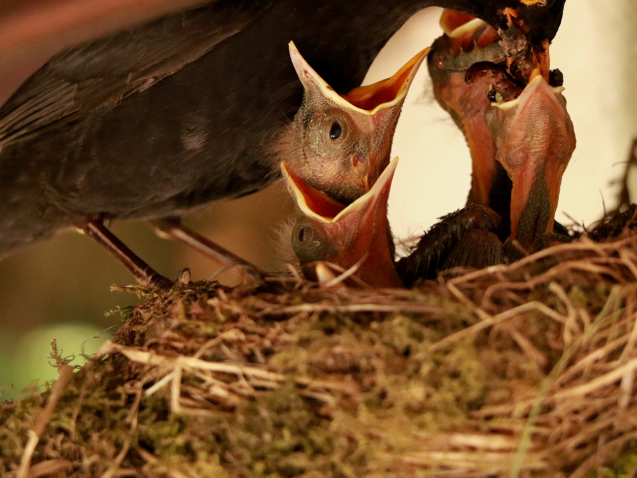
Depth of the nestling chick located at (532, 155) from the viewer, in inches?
11.6 in or so.

